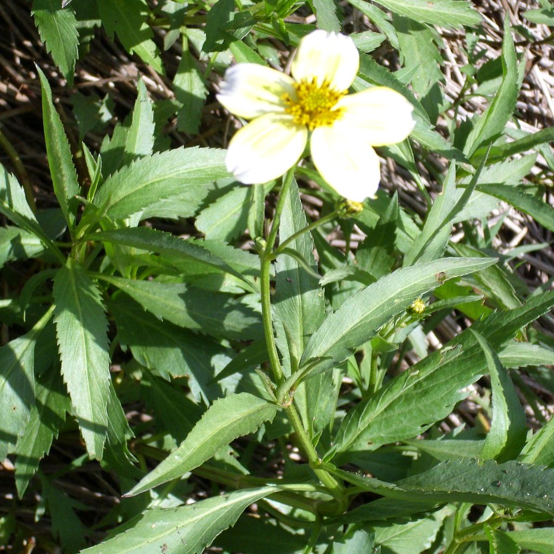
I'm wondering how far the green flower stem at (274,348) is from the white flower at (314,117).
=> 5.4 centimetres
For this image, determine the depth of the yellow disc floret.
=> 20.6 centimetres
Guess how far the lance-shaped leaf at (83,351) is from the lens.
=> 24.5 centimetres
closer to camera: the green leaf at (299,312) or the green flower stem at (274,348)?
=> the green flower stem
Which one is closer up, the pale yellow petal at (378,114) or point (297,320)?
=> the pale yellow petal at (378,114)
Estimate how far from the lens the white flower is.
=> 20.7 centimetres
From the camera, how far is point (275,10)?
=> 28.1 centimetres
